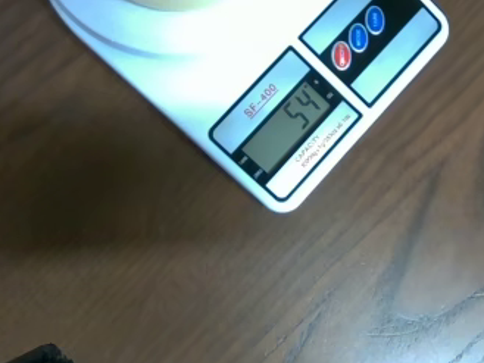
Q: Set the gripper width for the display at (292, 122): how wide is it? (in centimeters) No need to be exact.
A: About 2 cm.
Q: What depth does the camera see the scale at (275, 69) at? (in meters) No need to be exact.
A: About 0.26 m.
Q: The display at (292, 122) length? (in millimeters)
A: About 52 mm.
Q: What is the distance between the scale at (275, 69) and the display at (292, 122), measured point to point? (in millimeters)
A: About 30 mm.
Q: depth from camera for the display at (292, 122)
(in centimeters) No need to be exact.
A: About 26 cm.
